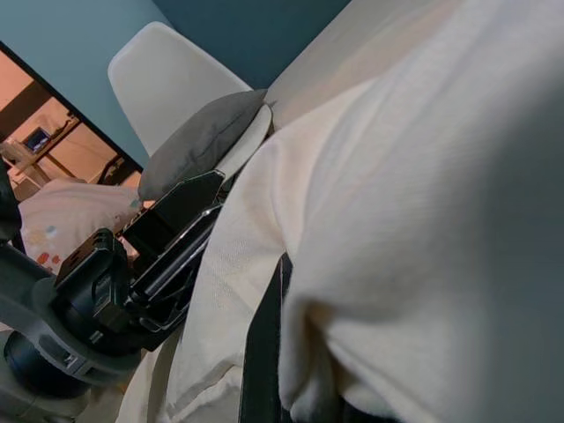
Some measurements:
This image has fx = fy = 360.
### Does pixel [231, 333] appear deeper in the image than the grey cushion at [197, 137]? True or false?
false

